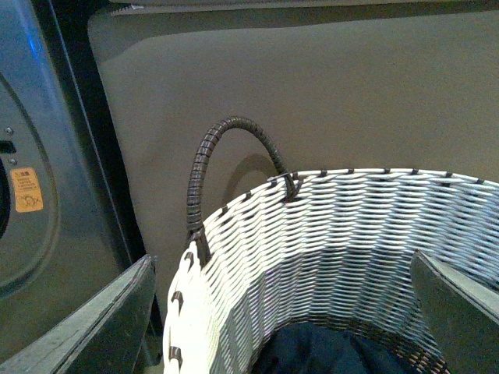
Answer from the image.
What distance along the pointing axis separates the jaws from the dark navy clothes seen at (324,355)? Tell me briefly. Answer: 18.5 centimetres.
the move, not forward, that aims the claw at the dark navy clothes seen at (324,355)? Reply in plain English. Answer: Needs 9.7 centimetres to the right and 35.1 centimetres down to point at the dark navy clothes seen at (324,355).
Compute the distance along the gripper's forward axis from the finger tips to the white woven basket seen at (343,233). Tell me briefly. Answer: About 24.4 centimetres along the axis.
